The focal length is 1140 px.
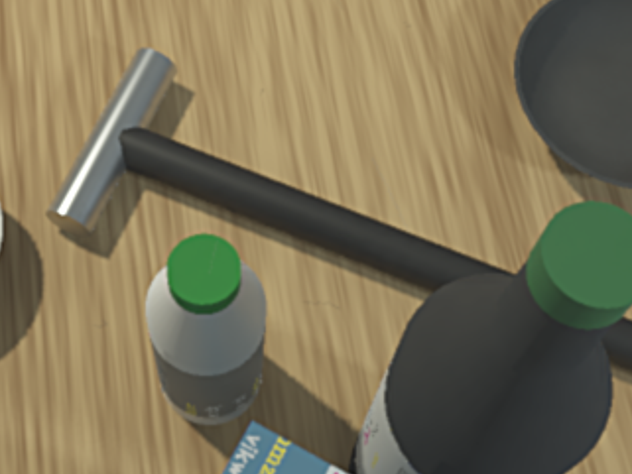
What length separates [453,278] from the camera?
0.595m

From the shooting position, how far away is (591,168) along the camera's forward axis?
0.633 metres

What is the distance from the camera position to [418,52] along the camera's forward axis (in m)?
0.674

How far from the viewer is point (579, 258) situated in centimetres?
30.1

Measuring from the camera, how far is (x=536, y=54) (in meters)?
0.659

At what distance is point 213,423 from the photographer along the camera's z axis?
58.0cm

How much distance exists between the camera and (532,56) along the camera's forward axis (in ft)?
2.153
